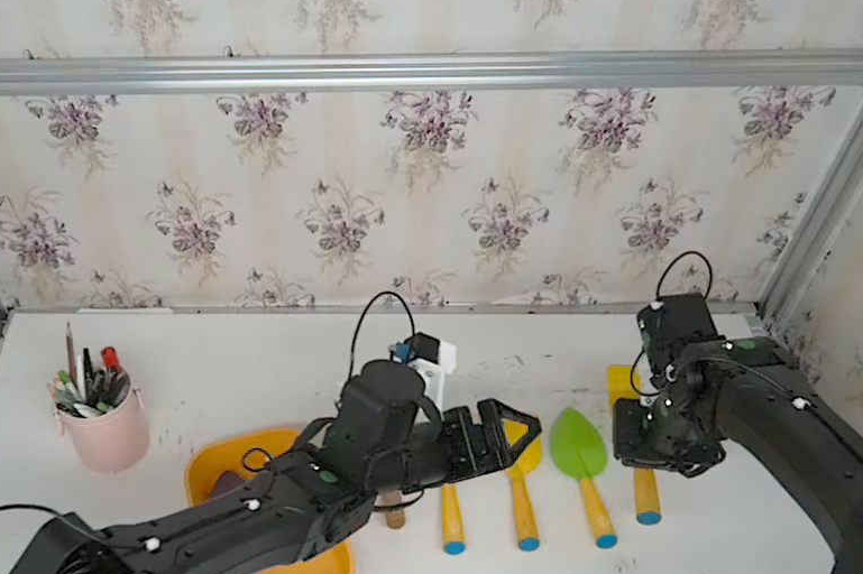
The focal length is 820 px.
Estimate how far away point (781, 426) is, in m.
0.591
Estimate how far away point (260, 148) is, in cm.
107.5
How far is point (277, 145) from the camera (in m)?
1.071
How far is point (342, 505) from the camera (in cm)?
65.9
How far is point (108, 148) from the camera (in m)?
1.068
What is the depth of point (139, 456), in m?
1.058
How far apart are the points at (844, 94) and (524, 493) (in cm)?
63.6
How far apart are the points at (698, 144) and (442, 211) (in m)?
0.344
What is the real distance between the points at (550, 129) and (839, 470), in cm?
65.1
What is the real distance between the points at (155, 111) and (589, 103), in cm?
54.8
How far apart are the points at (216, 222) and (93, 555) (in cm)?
73.2
